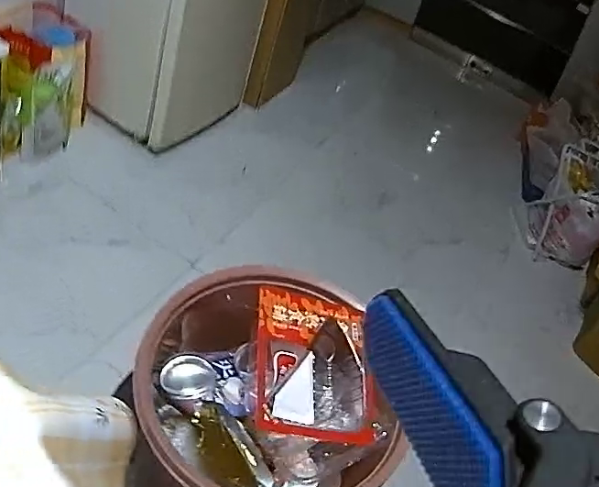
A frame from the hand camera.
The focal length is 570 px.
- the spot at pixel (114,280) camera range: 1.35m
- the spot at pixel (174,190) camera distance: 1.65m
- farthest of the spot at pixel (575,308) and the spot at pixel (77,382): the spot at pixel (575,308)
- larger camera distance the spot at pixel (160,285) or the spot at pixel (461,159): the spot at pixel (461,159)
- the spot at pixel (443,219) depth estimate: 1.97m
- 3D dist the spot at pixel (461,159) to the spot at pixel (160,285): 1.46m
